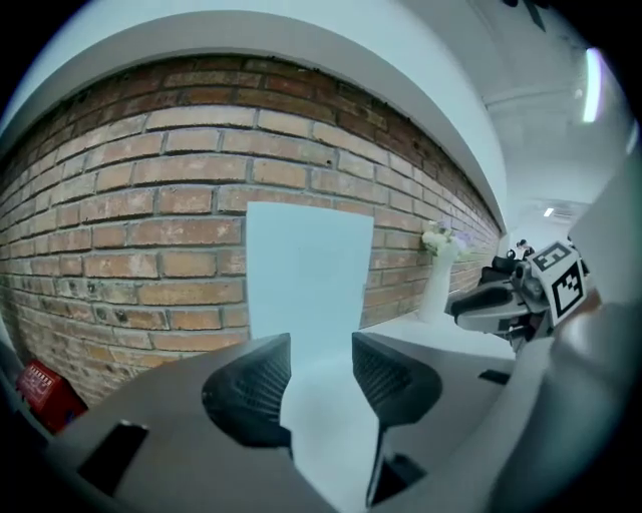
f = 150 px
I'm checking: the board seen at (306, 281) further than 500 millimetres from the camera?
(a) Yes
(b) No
b
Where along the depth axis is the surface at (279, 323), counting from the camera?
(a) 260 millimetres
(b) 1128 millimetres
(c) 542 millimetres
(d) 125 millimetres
a
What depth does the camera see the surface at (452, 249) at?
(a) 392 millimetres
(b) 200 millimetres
a
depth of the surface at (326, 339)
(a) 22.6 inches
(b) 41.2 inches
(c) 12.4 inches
c
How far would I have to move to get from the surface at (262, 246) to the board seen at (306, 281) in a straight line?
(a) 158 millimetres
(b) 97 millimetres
b
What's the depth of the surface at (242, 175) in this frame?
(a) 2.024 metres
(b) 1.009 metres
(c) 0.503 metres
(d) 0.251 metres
d
